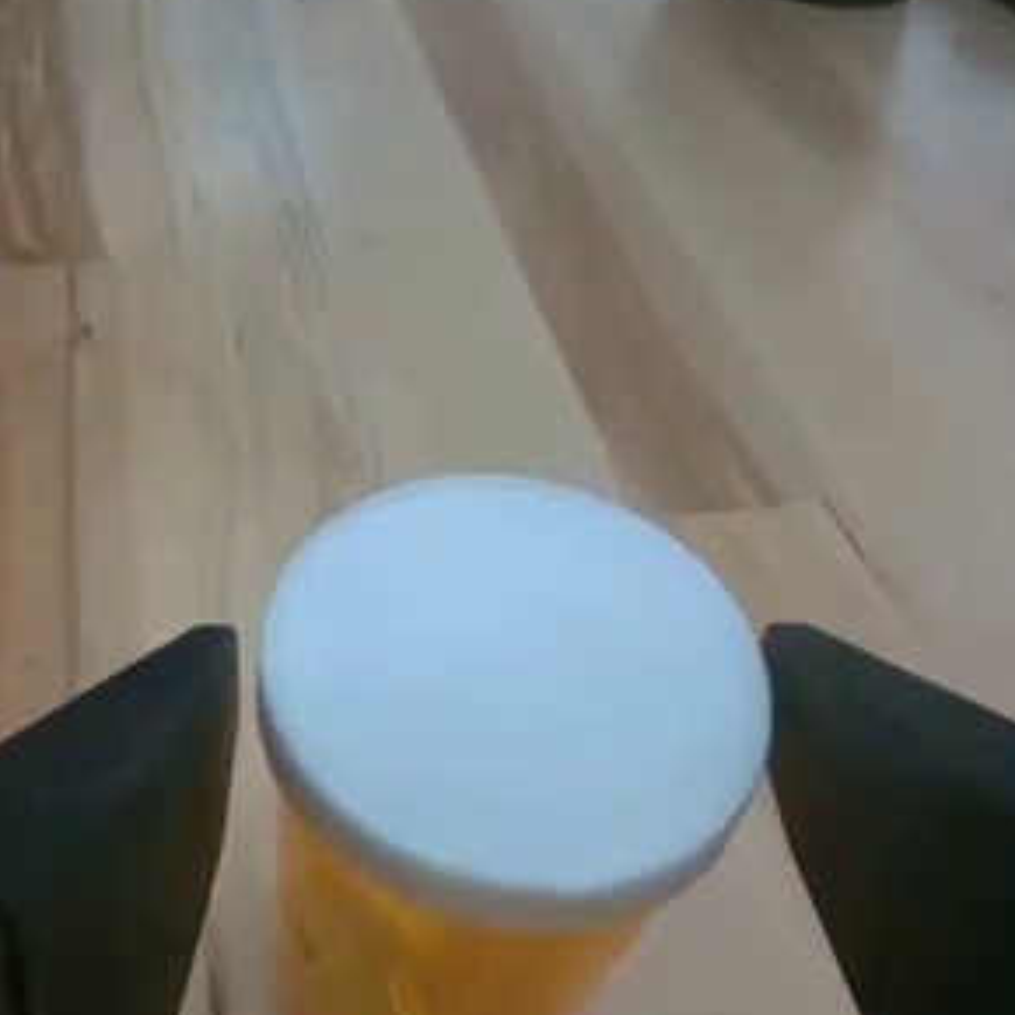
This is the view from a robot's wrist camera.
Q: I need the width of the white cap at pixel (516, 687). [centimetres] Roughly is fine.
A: About 4 centimetres
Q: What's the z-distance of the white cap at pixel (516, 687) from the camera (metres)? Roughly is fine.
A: About 0.10 metres
